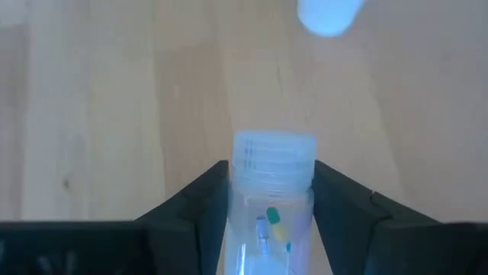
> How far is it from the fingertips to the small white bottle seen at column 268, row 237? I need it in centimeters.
Close to 2.4 centimeters.
